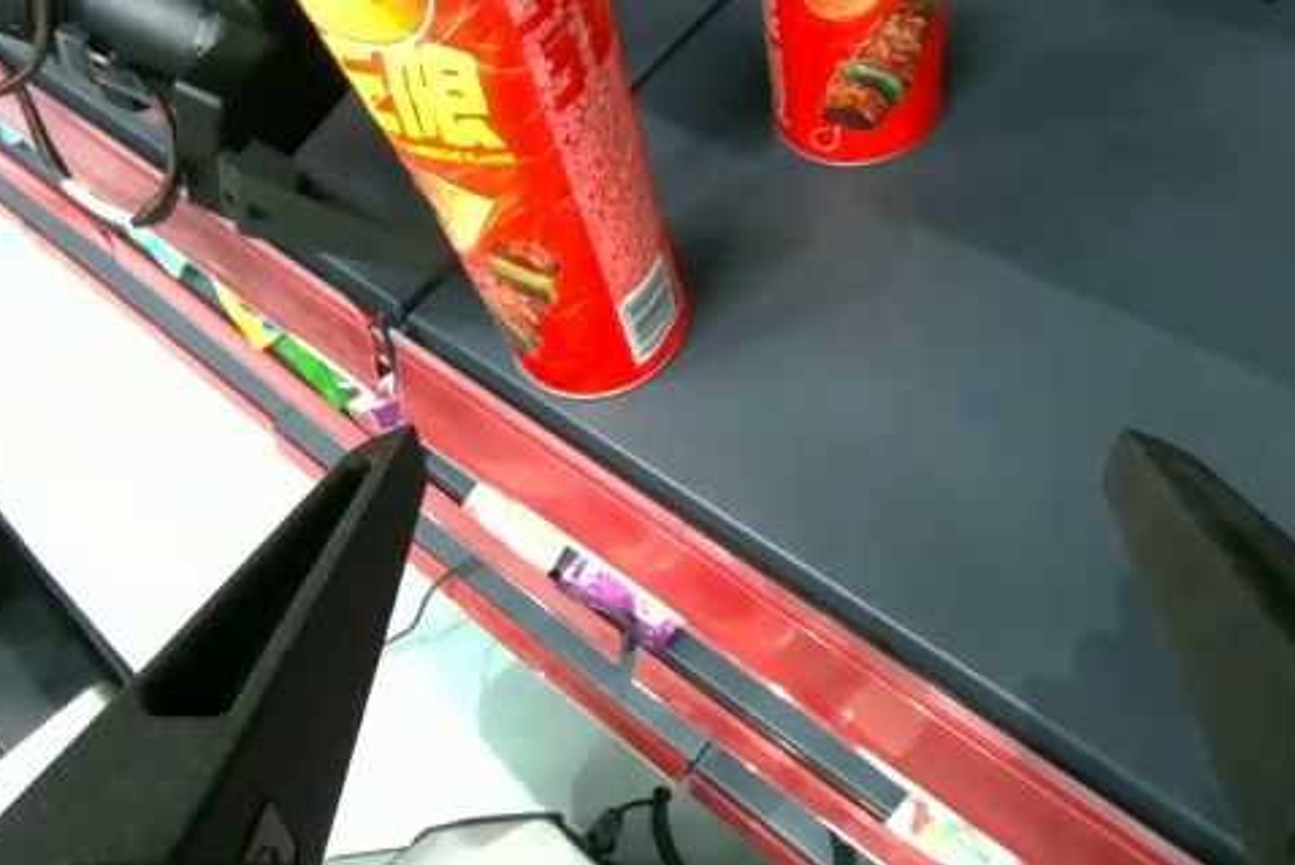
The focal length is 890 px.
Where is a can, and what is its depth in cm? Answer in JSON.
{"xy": [489, 79], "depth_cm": 19.9}
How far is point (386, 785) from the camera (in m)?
1.240
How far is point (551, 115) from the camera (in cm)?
21.3
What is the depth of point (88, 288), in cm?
164.8
